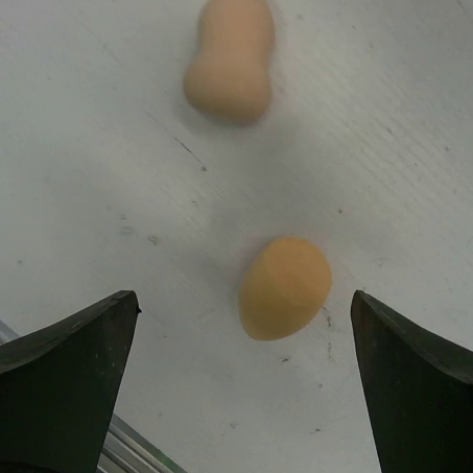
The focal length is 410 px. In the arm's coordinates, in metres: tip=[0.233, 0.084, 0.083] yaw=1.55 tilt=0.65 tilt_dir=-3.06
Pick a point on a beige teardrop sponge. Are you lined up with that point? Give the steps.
Beige teardrop sponge: pixel (286, 285)
Spot straight below the gripper: (255, 264)
Error right in the image ≈ 0.015 m
Error up in the image ≈ -0.008 m
Image right, in the arm's axes = (cos(yaw), sin(yaw)) = (cos(1.55), sin(1.55)) = (0.021, 1.000)
Image up, in the arm's axes = (-sin(yaw), cos(yaw)) = (-1.000, 0.021)
Move = error right × image right + error up × image up = 0.015 × (0.021, 1.000) + (-0.008) × (-1.000, 0.021) = (0.008, 0.015) m
Target = tip + move = (0.233, 0.084) + (0.008, 0.015) = (0.241, 0.099) m
Length of the move = √(0.008² + 0.015²) = 0.017 m
Lined up (within 0.02 m)? 0.017 < 0.02, so yes
